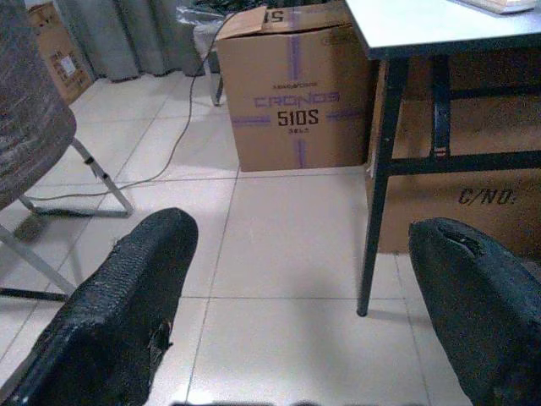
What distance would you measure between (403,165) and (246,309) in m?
0.516

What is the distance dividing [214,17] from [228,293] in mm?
1018

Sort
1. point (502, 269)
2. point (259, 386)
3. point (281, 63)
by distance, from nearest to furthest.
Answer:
point (502, 269) < point (259, 386) < point (281, 63)

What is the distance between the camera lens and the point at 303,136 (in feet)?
3.484

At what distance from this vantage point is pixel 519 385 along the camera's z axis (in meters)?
0.062

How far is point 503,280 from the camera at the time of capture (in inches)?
2.58

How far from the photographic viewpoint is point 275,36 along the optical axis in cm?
86.9

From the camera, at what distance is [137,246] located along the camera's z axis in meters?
0.072

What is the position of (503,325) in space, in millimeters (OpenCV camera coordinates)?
(43, 23, 63)

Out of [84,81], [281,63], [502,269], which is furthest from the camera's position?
[84,81]

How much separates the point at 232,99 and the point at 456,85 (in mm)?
627

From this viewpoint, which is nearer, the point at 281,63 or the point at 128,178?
the point at 281,63

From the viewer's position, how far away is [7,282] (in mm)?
952

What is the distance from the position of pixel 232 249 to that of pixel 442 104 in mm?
642

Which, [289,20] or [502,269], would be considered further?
[289,20]

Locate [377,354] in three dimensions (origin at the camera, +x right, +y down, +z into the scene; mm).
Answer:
(226, 327, 735)

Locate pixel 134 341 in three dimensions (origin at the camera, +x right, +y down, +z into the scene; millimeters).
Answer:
(-26, 26, 65)

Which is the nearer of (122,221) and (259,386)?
(259,386)

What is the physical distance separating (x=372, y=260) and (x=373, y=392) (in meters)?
0.268

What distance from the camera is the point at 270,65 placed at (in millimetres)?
918

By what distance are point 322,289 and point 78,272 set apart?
0.673 meters

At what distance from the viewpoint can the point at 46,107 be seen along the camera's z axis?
810mm

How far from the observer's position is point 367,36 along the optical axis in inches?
15.45
